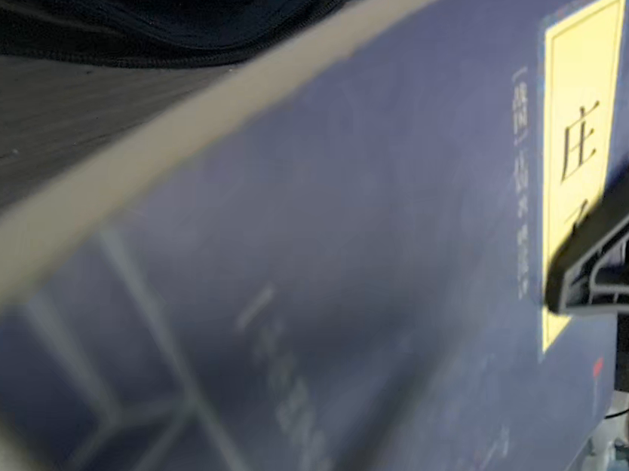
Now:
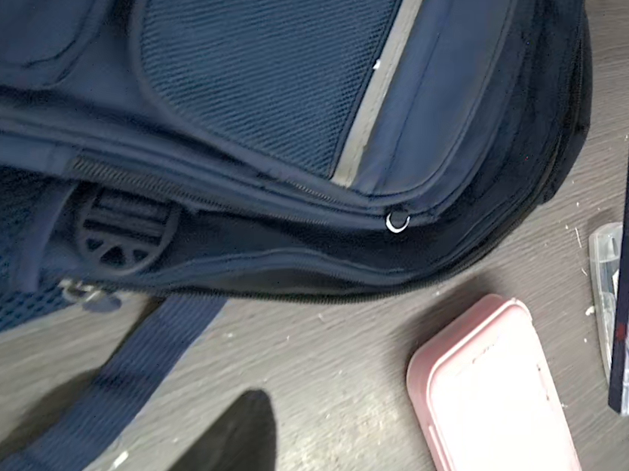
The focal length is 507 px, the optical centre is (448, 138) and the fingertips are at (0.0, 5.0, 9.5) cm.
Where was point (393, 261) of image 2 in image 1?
[185, 25]
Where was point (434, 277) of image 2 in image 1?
[240, 52]
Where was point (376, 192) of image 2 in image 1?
out of view
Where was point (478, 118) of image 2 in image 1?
out of view
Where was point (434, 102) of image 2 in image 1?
out of view
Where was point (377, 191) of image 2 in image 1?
out of view
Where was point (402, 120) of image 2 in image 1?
out of view
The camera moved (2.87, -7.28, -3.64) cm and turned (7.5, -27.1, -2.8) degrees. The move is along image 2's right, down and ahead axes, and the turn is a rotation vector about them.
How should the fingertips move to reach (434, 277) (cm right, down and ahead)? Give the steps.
In image 1: (240, 52)
Lens distortion: small, but non-square pixels can throw off triangulation
Estimated depth ≈ 25.9 cm
Right of the camera ≈ -0.7 cm
Down from the camera ≈ 6.7 cm
From the fingertips = (right, down, depth) − fingertips = (-0.7, 6.7, 25.9) − (0.0, 5.0, 9.5) = (-0.7, 1.7, 16.4) cm
Between the fingers? no
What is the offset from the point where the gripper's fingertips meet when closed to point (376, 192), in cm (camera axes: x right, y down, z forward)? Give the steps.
In image 1: out of view, so can't triangulate
Estimated depth ≈ 23.9 cm
Right of the camera = (x − centre x) × depth ÷ focal length = (376 − 448) × 23.9 ÷ 507 = -3.4 cm
Down from the camera = (y − centre y) × depth ÷ focal length = (192 − 138) × 23.9 ÷ 507 = 2.5 cm
From the fingertips = (right, down, depth) − fingertips = (-3.4, 2.5, 23.9) − (0.0, 5.0, 9.5) = (-3.4, -2.5, 14.4) cm
Between the fingers? no
